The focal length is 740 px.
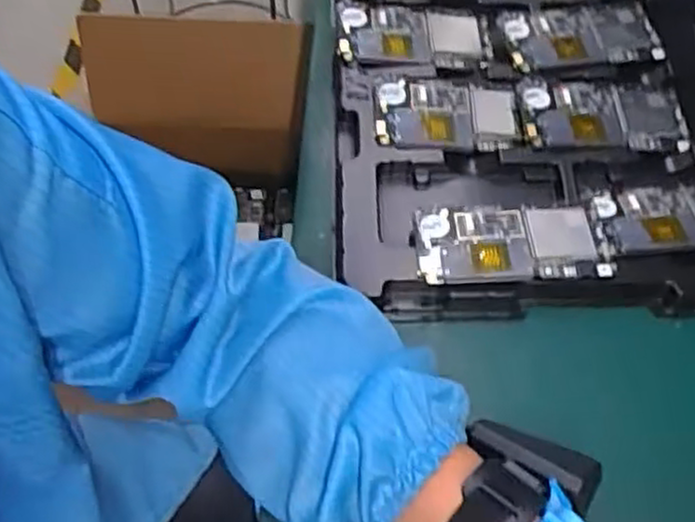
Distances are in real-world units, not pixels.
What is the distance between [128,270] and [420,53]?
323 mm

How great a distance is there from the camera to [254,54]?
3.811 ft

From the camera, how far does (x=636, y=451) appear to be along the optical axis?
447 mm

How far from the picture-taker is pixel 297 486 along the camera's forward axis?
389 millimetres

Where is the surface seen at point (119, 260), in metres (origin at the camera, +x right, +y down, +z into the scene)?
(-0.109, 0.000, 0.356)

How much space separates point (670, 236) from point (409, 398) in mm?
236

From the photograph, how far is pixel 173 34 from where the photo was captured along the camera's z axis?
1.172 meters

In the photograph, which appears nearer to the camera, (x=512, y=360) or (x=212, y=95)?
(x=512, y=360)

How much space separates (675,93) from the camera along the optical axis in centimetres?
57.5

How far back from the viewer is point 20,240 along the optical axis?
304mm

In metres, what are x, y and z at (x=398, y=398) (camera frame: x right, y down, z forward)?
(0.026, 0.069, 0.376)

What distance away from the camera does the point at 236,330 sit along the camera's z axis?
1.330 feet

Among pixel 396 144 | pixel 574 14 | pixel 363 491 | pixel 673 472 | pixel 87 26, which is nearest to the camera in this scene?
pixel 363 491

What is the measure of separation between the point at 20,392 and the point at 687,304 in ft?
1.319

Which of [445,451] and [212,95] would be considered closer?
[445,451]

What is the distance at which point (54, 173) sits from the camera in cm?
31.6

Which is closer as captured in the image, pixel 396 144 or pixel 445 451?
pixel 445 451

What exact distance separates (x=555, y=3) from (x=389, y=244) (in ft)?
0.890

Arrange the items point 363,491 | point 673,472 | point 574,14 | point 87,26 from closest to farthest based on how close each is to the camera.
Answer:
point 363,491
point 673,472
point 574,14
point 87,26

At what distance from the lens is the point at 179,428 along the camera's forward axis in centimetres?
62.3

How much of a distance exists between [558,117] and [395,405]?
0.933 feet

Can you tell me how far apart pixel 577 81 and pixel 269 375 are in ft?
1.120

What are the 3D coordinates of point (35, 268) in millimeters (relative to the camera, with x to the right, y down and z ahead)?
(-134, 3, 319)
